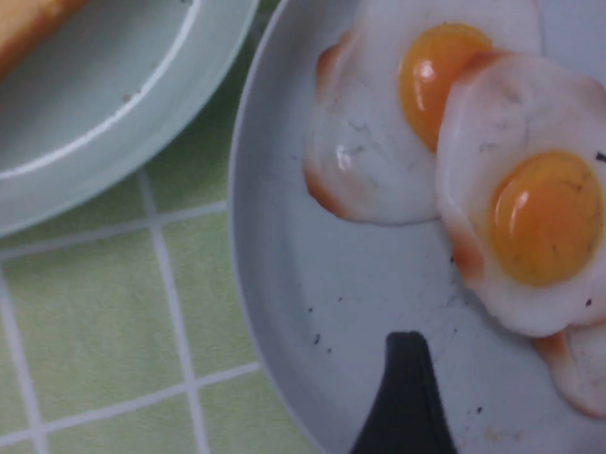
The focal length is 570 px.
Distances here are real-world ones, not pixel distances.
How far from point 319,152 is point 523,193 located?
59 mm

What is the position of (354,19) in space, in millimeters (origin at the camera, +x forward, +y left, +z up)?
(167, -15, 61)

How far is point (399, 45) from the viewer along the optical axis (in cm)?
17.0

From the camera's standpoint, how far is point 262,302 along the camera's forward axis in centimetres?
16.2

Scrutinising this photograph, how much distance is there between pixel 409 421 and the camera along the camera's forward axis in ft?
0.27

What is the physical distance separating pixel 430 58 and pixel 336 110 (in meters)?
0.03

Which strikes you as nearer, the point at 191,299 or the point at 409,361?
the point at 409,361

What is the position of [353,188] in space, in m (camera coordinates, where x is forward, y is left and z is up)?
(0.172, -0.015, 0.012)

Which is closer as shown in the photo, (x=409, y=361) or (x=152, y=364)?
(x=409, y=361)

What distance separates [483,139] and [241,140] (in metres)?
0.07

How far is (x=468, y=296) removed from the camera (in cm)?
18.7

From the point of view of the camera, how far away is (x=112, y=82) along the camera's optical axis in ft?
0.52

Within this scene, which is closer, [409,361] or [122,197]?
[409,361]

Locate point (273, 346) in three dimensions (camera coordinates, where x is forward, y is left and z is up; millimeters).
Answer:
(161, 8, -34)

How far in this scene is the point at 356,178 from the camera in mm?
172

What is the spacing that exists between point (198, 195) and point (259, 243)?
2.2 centimetres

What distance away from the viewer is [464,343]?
18.8 centimetres

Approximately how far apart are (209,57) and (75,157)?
0.146 feet

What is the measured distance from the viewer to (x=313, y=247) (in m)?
0.17

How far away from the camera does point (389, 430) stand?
0.260 ft

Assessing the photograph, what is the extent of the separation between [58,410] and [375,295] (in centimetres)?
9.6
